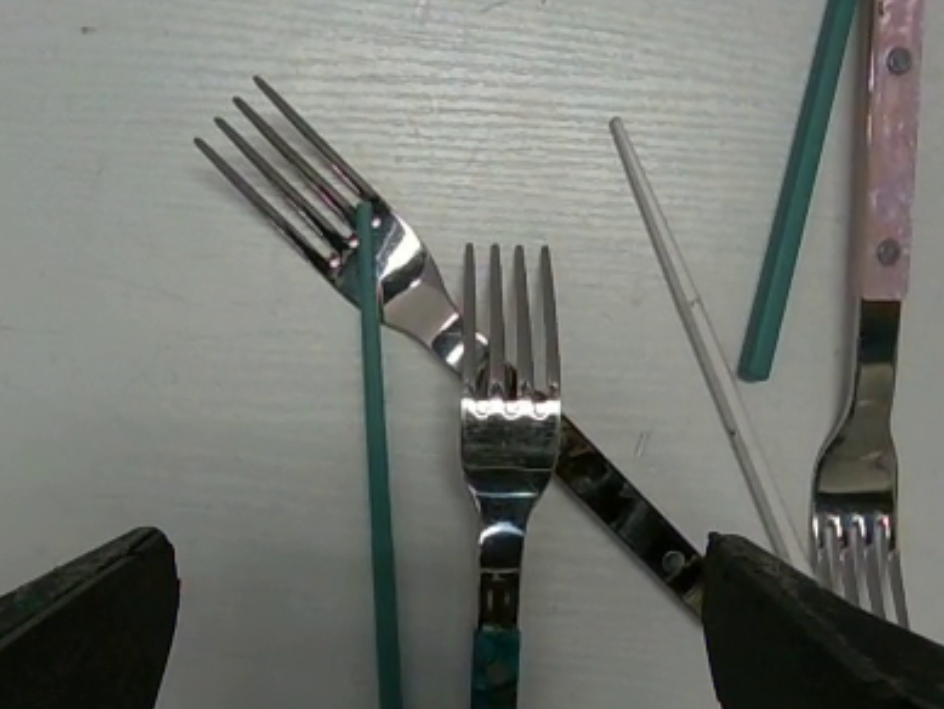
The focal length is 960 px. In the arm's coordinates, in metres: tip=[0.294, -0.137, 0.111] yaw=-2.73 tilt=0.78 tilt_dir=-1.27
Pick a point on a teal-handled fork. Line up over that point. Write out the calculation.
Teal-handled fork: at (513, 409)
Where the gripper would land: (409, 470)
Gap right in the image ≈ 0.025 m
Gap up in the image ≈ 0.017 m
Image right, in the arm's axes = (cos(yaw), sin(yaw)) = (cos(-2.73), sin(-2.73)) = (-0.916, -0.400)
Image up, in the arm's axes = (-sin(yaw), cos(yaw)) = (0.400, -0.916)
Move = gap right · image right + gap up · image up = 0.025 · (-0.916, -0.400) + 0.017 · (0.400, -0.916) = (-0.016, -0.026) m
Goal = tip + move = (0.294, -0.137) + (-0.016, -0.026) = (0.278, -0.163) m
Length of the move = √((-0.016)² + (-0.026)²) = 0.031 m
Lined up before moving (within 0.02 m)? 0.031 ≥ 0.02, so no
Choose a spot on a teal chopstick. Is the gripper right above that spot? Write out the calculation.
Teal chopstick: at (770, 299)
Where the gripper would land: (409, 470)
Gap right in the image ≈ 0.093 m
Gap up in the image ≈ 0.046 m
Image right, in the arm's axes = (cos(yaw), sin(yaw)) = (cos(-2.73), sin(-2.73)) = (-0.916, -0.400)
Image up, in the arm's axes = (-sin(yaw), cos(yaw)) = (0.400, -0.916)
Move = gap right · image right + gap up · image up = 0.093 · (-0.916, -0.400) + 0.046 · (0.400, -0.916) = (-0.067, -0.079) m
Goal = tip + move = (0.294, -0.137) + (-0.067, -0.079) = (0.227, -0.216) m
Length of the move = √((-0.067)² + (-0.079)²) = 0.104 m
Lined up (within 0.02 m)? 0.104 ≥ 0.02, so no
